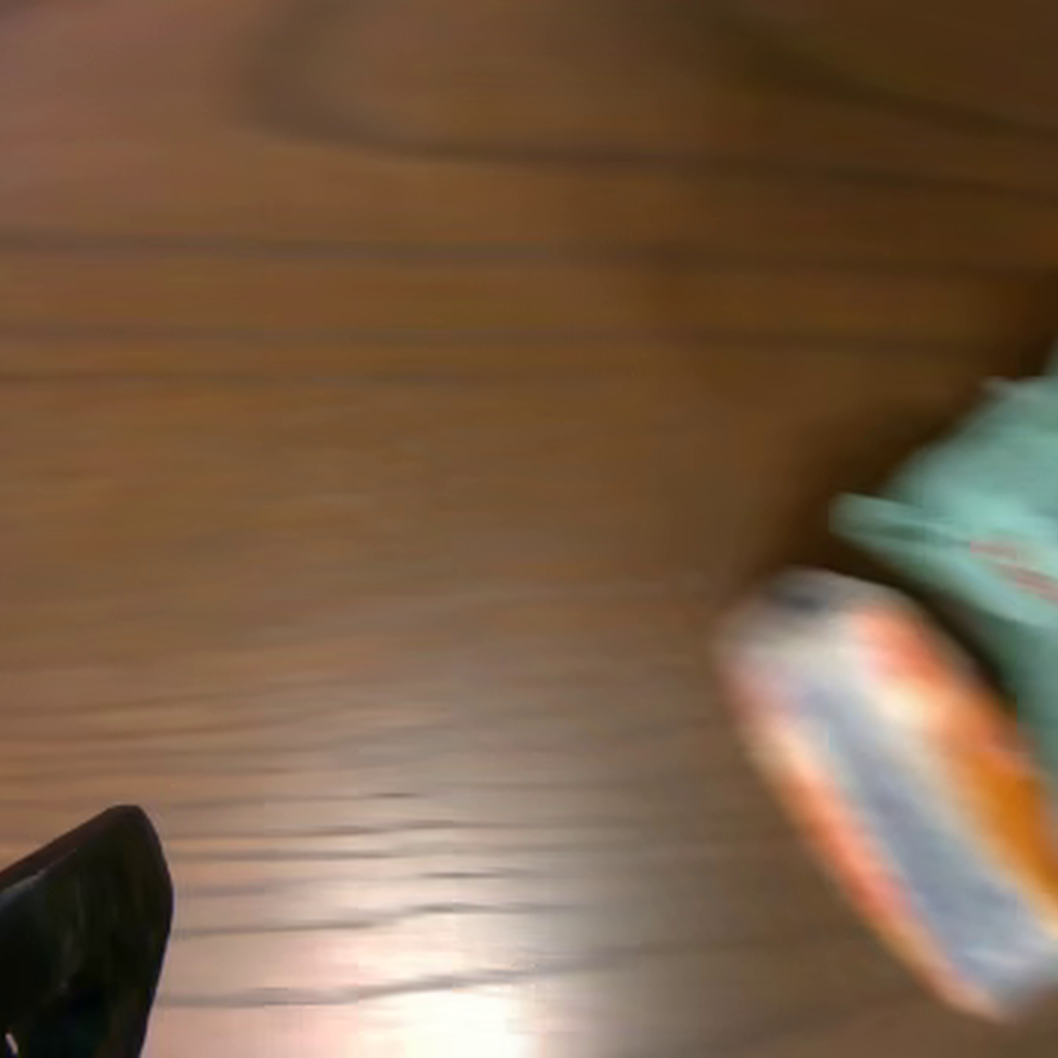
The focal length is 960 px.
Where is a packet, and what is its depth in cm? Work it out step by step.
Position in the image: (871, 718)
Endpoints: (780, 581), (1042, 988)
Apparent size = √((1042 − 780)² + (988 − 581)²) = 484 px
Real size ≈ 8.4 cm
Distance = focal length × real size / apparent size = 960 × 8.4 / 484 = 16.7 cm
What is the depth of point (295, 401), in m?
0.22
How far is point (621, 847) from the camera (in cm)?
21.9
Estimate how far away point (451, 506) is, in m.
0.22
